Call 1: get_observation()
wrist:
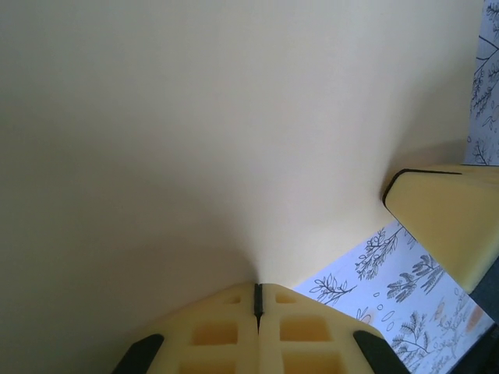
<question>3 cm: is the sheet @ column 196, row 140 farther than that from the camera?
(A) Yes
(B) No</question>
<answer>(A)</answer>
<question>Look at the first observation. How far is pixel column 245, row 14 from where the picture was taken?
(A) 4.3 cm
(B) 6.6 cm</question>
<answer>(B)</answer>
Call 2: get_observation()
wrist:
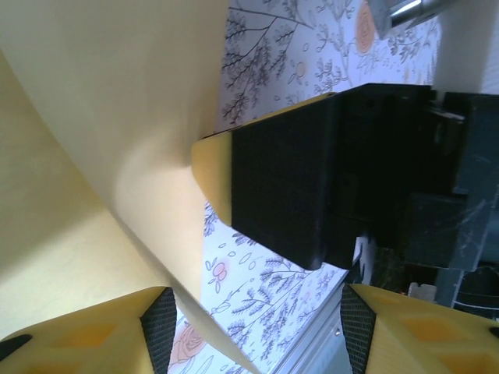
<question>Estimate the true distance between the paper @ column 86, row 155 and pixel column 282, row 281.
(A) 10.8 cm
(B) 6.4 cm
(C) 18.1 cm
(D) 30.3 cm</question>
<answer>(C)</answer>
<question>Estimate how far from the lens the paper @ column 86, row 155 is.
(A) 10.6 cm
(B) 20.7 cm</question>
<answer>(A)</answer>
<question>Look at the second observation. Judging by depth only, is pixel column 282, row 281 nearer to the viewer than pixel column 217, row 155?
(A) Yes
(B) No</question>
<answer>(B)</answer>
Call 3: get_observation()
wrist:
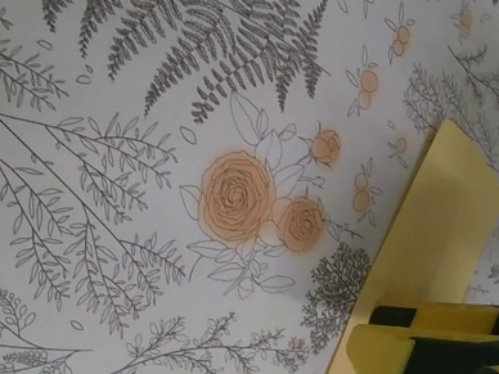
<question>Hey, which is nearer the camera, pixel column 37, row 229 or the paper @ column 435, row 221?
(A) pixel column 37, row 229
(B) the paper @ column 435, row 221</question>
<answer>(A)</answer>
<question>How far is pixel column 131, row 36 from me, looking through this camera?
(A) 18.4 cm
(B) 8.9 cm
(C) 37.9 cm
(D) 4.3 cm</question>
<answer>(A)</answer>
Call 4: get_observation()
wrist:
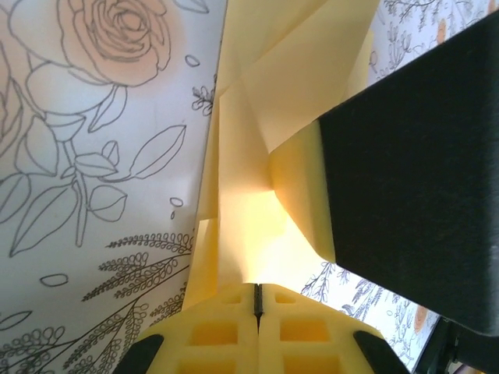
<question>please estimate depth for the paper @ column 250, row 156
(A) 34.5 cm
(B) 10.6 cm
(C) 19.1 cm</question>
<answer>(B)</answer>
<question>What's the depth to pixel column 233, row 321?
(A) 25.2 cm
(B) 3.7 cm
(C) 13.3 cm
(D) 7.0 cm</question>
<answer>(D)</answer>
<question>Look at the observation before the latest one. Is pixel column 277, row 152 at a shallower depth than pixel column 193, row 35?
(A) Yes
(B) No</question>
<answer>(B)</answer>
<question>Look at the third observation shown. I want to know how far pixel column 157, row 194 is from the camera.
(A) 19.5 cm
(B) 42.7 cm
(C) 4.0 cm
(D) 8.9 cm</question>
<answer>(A)</answer>
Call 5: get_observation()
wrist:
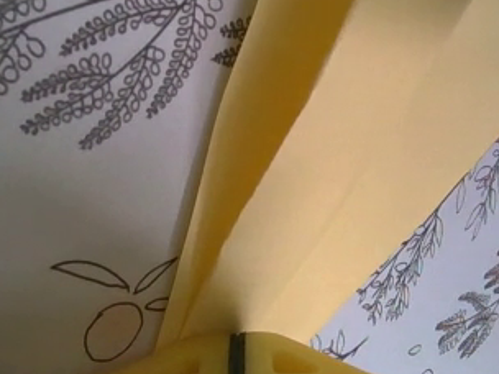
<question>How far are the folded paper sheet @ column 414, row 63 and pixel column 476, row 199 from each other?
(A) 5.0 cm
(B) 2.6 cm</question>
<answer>(A)</answer>
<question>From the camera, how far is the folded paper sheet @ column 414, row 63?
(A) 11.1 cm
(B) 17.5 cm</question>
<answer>(A)</answer>
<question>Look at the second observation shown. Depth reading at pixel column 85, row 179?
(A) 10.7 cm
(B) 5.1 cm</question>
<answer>(A)</answer>
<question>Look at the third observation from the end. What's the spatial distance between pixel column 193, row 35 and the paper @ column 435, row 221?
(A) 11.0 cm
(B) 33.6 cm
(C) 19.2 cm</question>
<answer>(C)</answer>
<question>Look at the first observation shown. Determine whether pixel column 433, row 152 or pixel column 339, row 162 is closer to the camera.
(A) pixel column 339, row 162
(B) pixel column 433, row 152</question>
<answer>(A)</answer>
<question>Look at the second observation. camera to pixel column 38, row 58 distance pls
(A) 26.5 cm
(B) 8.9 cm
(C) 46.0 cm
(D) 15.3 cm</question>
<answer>(B)</answer>
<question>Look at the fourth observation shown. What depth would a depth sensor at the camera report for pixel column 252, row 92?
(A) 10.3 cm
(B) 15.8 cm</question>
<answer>(A)</answer>
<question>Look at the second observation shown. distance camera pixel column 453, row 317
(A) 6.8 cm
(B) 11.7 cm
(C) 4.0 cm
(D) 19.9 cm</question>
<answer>(A)</answer>
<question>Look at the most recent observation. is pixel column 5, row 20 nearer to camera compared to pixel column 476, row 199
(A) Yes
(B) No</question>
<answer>(A)</answer>
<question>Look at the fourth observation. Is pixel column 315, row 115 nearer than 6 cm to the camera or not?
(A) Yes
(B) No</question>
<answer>(B)</answer>
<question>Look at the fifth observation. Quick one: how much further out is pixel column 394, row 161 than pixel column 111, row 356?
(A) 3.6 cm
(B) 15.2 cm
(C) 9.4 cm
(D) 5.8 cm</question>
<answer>(A)</answer>
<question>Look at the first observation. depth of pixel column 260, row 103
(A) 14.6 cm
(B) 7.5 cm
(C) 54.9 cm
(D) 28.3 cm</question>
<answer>(B)</answer>
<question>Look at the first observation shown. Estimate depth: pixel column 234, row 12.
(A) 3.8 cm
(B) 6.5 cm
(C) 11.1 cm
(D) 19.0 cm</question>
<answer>(B)</answer>
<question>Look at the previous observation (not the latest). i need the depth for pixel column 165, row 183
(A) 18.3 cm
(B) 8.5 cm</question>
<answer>(B)</answer>
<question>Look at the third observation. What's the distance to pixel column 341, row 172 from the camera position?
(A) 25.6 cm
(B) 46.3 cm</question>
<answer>(A)</answer>
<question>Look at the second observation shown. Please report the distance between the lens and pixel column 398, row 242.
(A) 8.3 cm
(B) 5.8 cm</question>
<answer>(A)</answer>
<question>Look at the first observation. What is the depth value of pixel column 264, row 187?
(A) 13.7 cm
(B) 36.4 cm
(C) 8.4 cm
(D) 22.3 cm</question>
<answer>(C)</answer>
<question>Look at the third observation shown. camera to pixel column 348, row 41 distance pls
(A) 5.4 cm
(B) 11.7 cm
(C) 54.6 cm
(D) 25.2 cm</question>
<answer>(D)</answer>
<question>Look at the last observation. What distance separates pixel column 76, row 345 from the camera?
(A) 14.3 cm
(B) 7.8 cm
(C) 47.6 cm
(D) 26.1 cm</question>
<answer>(B)</answer>
